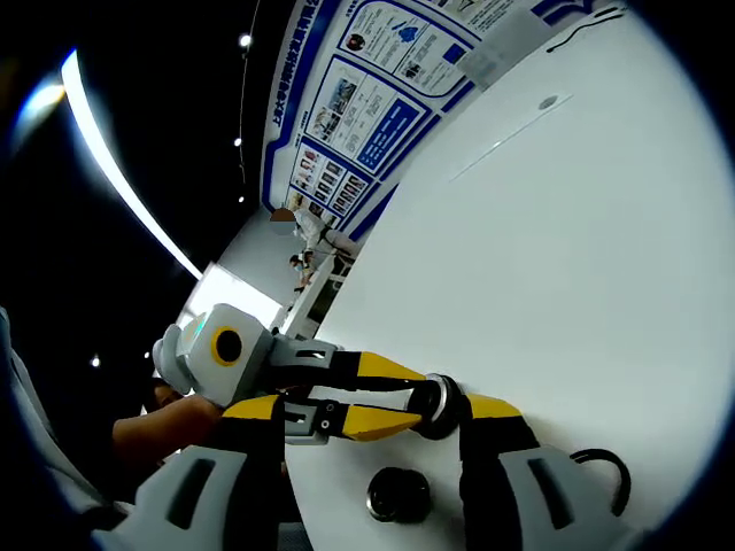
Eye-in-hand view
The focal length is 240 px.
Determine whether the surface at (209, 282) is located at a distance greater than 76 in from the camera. yes
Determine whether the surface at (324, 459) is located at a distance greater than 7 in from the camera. yes
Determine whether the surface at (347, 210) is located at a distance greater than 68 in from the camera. yes
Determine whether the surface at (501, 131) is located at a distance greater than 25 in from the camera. no
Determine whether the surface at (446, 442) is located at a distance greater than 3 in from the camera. yes
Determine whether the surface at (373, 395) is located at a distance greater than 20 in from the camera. no
